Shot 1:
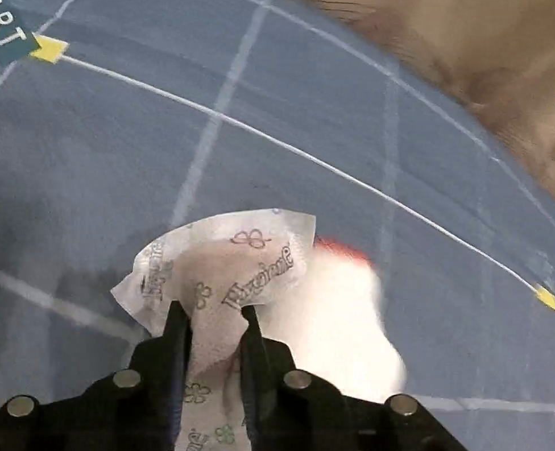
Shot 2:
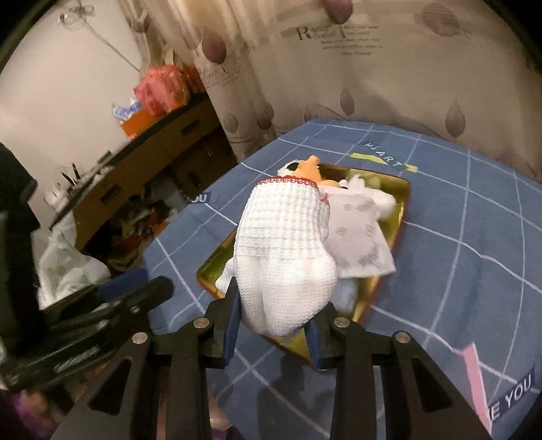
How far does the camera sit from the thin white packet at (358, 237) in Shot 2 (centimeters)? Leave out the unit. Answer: 16.6
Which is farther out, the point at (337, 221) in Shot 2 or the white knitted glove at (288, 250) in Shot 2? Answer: point at (337, 221) in Shot 2
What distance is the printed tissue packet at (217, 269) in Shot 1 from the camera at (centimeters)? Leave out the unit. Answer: 10.6
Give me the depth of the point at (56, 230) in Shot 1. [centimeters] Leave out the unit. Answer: 13.2
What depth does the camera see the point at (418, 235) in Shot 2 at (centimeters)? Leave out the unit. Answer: 21.3
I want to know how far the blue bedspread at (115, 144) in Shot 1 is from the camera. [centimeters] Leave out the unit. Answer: 15.6
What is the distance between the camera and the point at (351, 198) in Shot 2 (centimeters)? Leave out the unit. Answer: 19.1
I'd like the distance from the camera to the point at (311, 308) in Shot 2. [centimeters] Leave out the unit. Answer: 8.7
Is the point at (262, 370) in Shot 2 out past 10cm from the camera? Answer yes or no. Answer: yes
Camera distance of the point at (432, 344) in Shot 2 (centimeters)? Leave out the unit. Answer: 12.6
